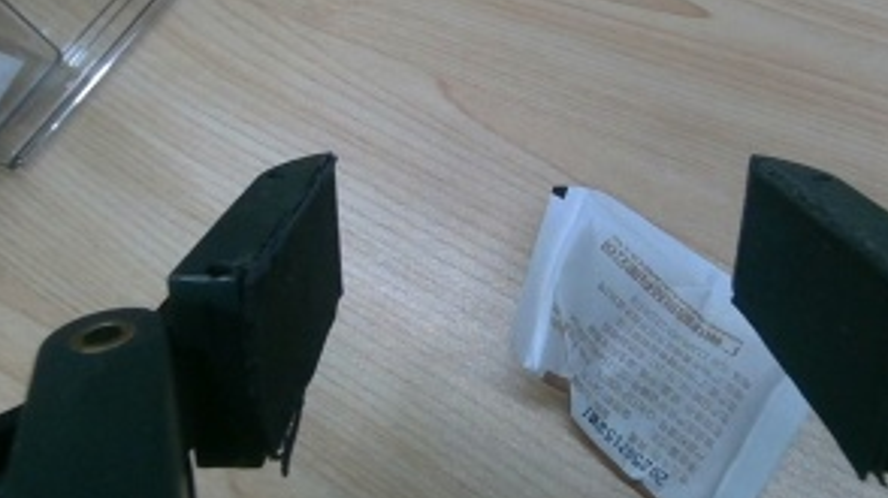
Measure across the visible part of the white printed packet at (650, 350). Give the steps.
True span ≈ 6.3 cm
Opposite edges: (539, 239), (772, 471)
Span in pixels = √((772 − 539)² + (471 − 239)²) = 329 px
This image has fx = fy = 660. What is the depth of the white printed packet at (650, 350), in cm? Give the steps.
Distance = focal length × true span ÷ span in pixels = 660 × 6.3 ÷ 329 = 12.6 cm
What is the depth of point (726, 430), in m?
0.13
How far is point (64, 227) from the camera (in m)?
0.17
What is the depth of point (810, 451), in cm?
12.8
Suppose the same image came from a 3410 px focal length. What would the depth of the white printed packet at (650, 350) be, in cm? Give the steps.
Distance = focal length × true span ÷ span in pixels = 3410 × 6.3 ÷ 329 = 65.3 cm
